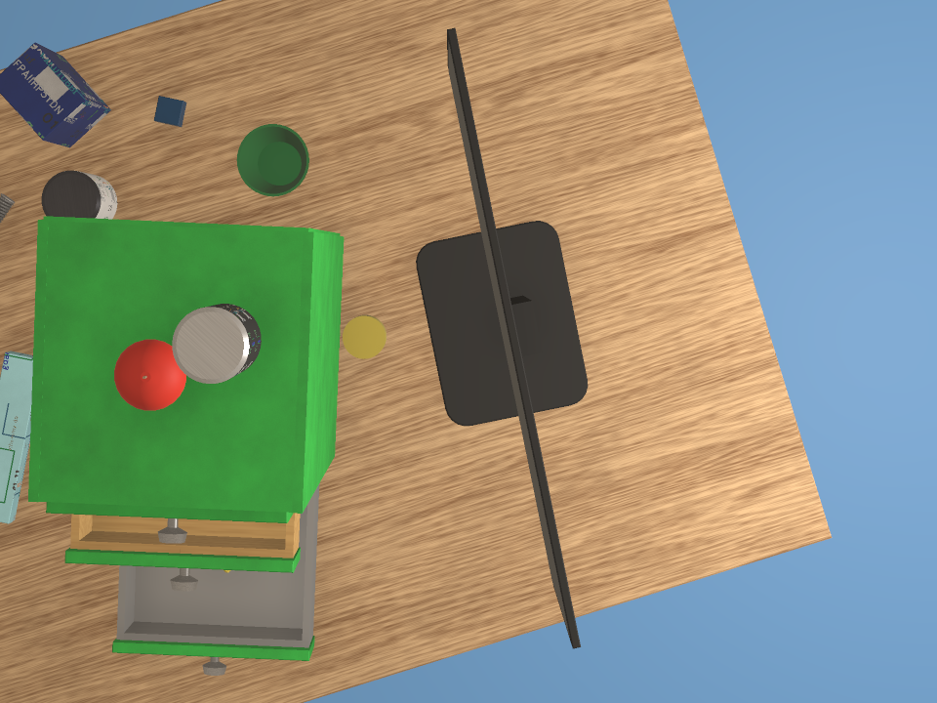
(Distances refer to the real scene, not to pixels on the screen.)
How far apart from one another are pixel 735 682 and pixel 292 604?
42.29 inches

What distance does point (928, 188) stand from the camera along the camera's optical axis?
10.619ft

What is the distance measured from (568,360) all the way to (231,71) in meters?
0.517

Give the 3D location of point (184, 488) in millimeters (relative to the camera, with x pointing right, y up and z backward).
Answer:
(-260, -126, -1897)

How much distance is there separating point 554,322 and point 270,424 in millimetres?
603

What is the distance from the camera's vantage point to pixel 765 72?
3226 mm

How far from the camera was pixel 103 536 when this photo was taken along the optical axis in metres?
2.070

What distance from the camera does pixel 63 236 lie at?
6.183 ft

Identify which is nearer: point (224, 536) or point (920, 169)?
point (224, 536)

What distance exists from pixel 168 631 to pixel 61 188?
518 millimetres

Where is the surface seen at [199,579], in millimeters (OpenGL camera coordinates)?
(-315, -267, -2426)

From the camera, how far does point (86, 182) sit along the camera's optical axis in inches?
90.33

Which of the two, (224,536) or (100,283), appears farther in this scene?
(224,536)

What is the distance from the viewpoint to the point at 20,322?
2.423 metres

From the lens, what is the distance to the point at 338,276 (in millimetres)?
2333

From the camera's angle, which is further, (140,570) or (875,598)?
(875,598)

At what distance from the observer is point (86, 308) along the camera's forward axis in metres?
1.888
